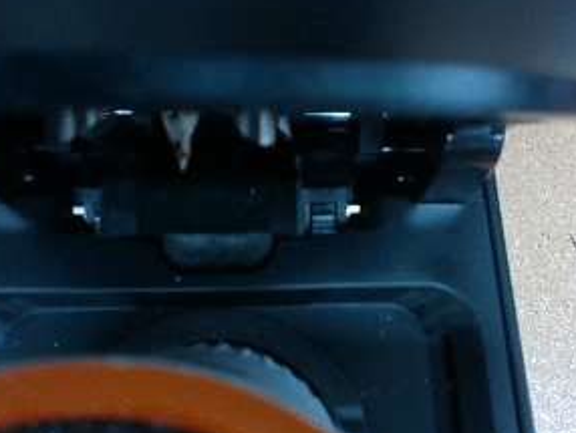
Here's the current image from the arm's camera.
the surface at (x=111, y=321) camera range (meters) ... 0.127
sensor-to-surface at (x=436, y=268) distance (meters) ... 0.124
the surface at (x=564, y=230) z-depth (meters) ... 0.418
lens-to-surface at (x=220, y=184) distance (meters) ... 0.094
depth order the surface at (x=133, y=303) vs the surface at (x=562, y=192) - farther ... surface at (x=562, y=192)
